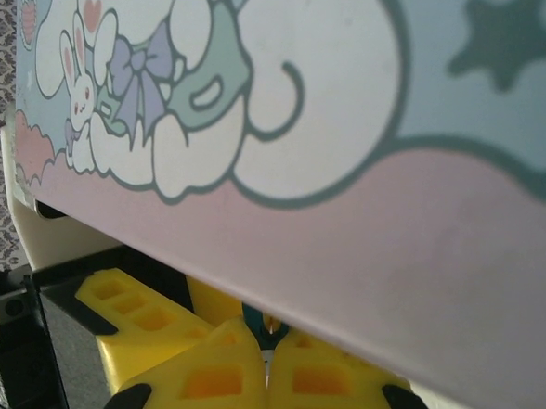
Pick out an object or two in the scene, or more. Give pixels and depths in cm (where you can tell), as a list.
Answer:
- tin box (359, 118)
- blue padlock (273, 327): 8.4 cm

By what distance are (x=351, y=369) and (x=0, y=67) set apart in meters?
0.716

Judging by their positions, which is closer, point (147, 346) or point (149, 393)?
point (149, 393)

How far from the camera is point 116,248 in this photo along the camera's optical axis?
15.3 centimetres

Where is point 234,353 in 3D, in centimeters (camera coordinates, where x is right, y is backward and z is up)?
(-0.8, -7.4, -3.0)

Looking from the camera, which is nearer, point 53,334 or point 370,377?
point 370,377

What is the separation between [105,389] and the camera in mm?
98

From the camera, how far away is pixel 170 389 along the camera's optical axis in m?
0.062

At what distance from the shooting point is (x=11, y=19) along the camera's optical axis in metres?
0.564

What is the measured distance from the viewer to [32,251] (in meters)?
0.147

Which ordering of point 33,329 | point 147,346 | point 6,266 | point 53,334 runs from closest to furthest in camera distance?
point 147,346, point 53,334, point 33,329, point 6,266

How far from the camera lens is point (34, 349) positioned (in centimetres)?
13.4

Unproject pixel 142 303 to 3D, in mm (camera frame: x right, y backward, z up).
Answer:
(-40, -112, -31)

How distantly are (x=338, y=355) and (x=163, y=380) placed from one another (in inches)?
1.33

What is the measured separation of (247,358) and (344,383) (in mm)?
19

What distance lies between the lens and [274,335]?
0.273 ft

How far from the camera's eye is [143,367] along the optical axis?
0.307 ft

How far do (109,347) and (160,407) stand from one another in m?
0.043
